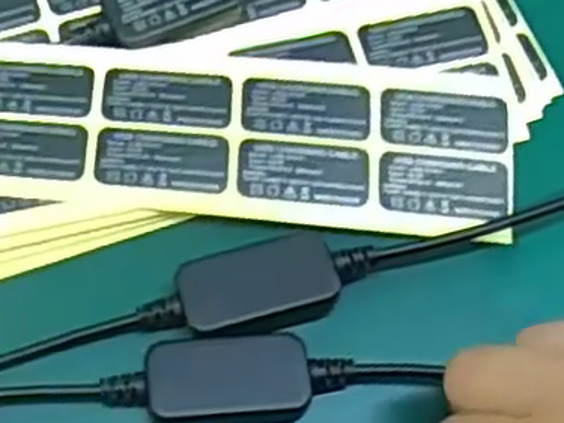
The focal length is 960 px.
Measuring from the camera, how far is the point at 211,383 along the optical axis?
9.69 inches

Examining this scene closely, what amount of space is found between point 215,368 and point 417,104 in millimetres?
101

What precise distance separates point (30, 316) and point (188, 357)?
45mm

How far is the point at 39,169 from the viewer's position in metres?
0.267

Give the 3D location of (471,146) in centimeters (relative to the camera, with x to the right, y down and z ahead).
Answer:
(5.5, -1.9, 29.0)

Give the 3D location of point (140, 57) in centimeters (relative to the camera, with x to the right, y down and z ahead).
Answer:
(-4.2, -4.6, 28.6)

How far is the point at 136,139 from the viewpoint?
275mm

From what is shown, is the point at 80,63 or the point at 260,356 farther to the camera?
the point at 80,63

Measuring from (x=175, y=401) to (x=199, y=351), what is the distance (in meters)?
0.015

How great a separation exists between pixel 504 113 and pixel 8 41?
0.150 m

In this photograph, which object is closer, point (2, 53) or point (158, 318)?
point (158, 318)

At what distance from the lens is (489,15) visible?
30.9 centimetres

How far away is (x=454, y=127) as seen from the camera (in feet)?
0.954

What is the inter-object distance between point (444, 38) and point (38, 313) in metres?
0.147

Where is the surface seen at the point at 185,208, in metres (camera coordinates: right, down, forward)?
(-0.027, -0.001, 0.271)

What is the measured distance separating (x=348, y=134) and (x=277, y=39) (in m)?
0.037

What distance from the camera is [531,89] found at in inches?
12.03

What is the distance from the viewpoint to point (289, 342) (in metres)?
0.256

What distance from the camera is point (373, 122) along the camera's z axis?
0.942ft

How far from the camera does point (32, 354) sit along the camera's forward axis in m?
0.251
